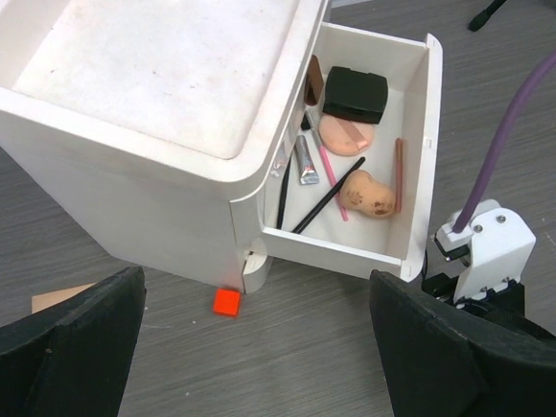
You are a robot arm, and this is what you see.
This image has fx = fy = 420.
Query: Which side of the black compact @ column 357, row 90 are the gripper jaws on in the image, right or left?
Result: left
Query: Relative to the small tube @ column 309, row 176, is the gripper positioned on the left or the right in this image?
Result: left
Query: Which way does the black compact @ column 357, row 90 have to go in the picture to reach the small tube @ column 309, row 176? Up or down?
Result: down
